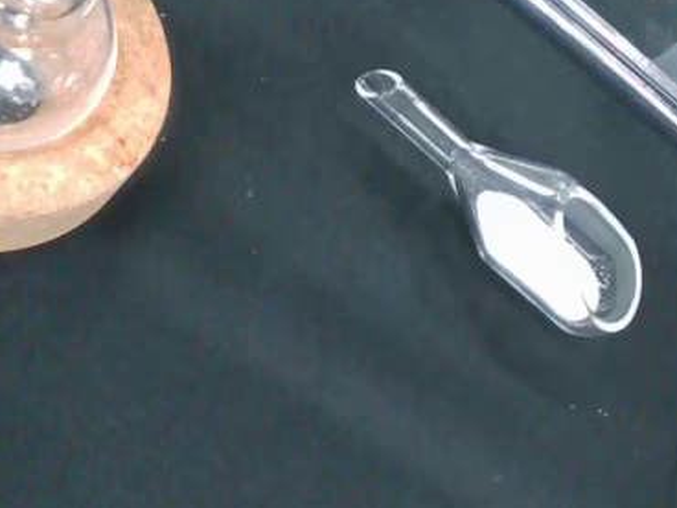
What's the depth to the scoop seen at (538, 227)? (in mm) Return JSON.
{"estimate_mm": 330}

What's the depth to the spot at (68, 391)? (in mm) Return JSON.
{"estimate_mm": 267}

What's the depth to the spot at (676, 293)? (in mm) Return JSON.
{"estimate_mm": 366}

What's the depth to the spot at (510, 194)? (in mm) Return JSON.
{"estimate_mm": 325}

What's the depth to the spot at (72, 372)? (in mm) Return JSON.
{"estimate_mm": 268}

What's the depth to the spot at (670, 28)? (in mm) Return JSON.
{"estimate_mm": 395}

